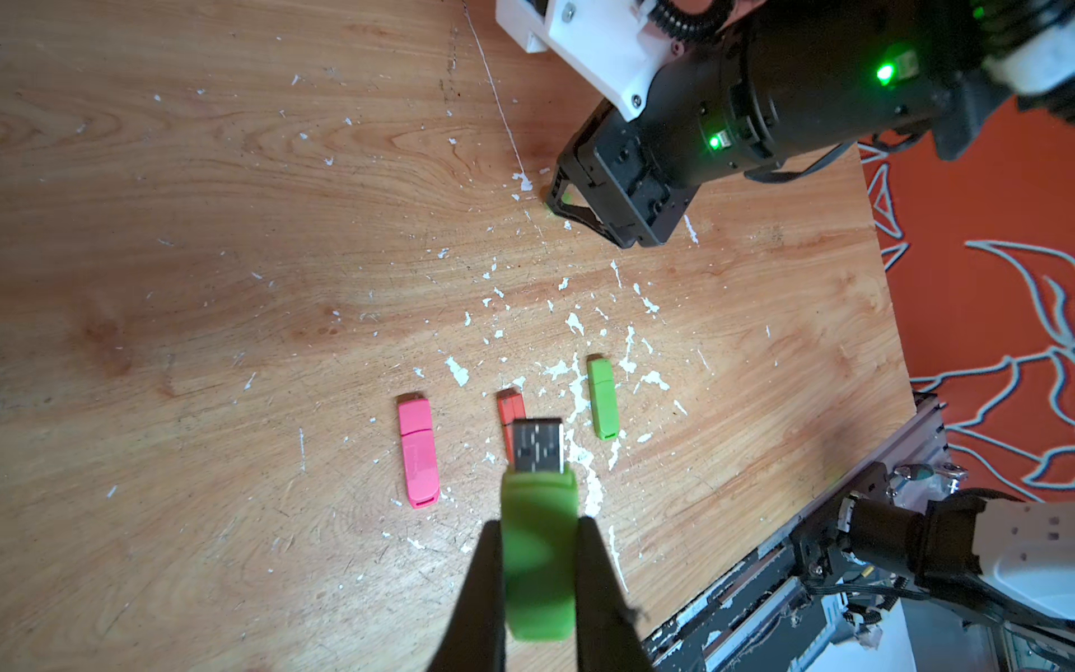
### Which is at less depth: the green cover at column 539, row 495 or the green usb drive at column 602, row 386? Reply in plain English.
It's the green cover.

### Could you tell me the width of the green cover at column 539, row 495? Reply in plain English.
It's about 1.6 centimeters across.

